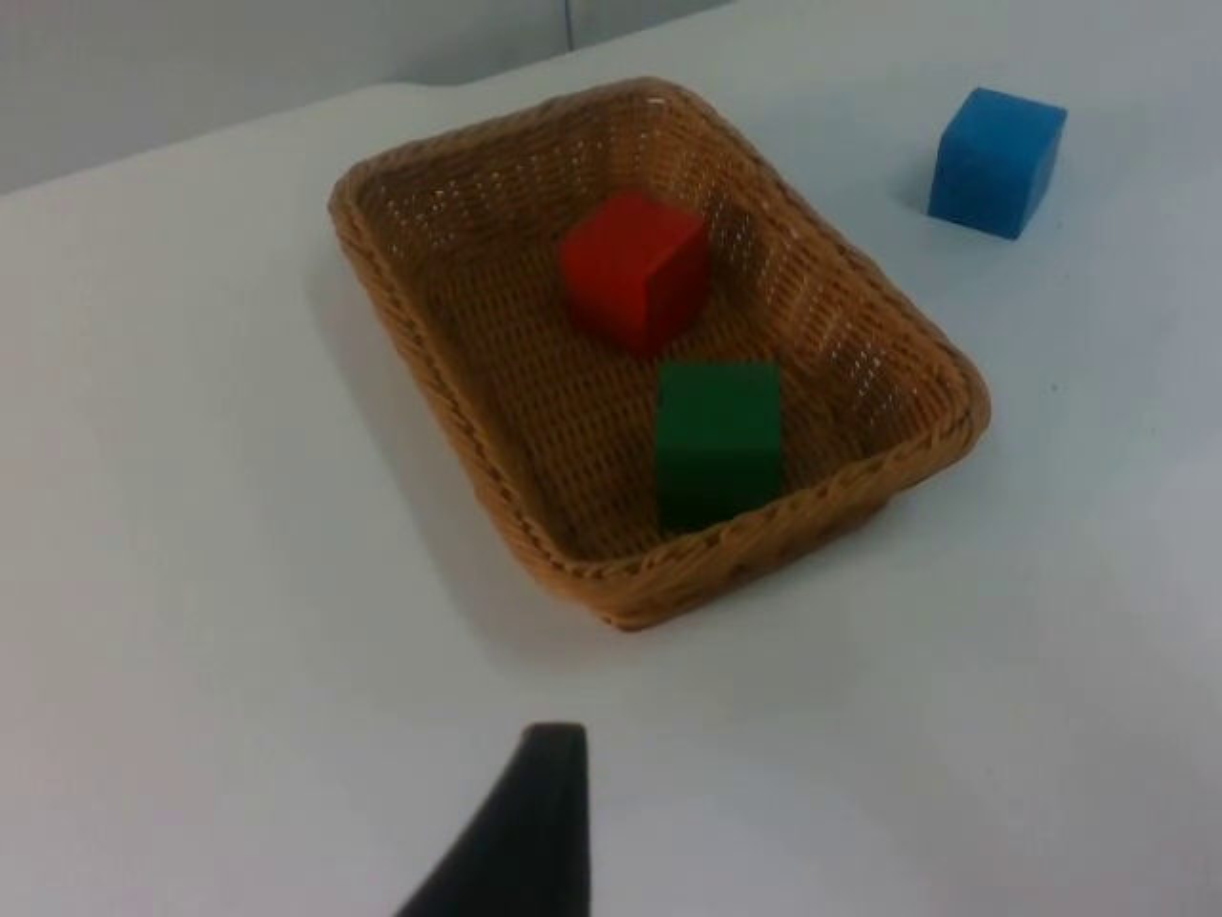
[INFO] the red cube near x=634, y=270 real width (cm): 7.5
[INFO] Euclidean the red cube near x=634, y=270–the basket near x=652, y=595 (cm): 16.9
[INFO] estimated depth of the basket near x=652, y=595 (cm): 41.1
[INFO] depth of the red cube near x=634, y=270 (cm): 51.5
